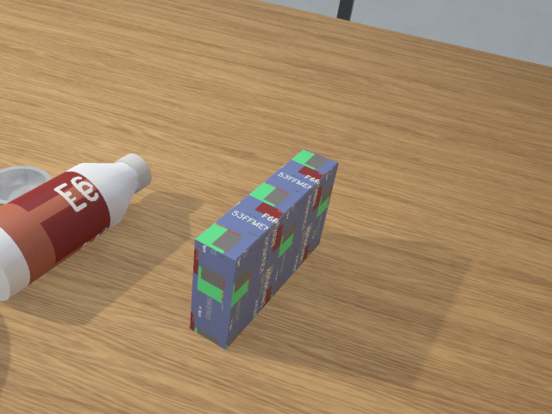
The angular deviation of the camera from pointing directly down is 53°.
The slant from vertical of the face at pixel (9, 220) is 81°.
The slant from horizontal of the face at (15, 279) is 89°.
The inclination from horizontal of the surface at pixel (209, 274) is 90°.
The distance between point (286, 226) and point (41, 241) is 6.2 inches.
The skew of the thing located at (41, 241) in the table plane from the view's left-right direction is 59°.
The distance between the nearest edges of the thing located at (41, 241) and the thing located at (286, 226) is 3.8 inches.
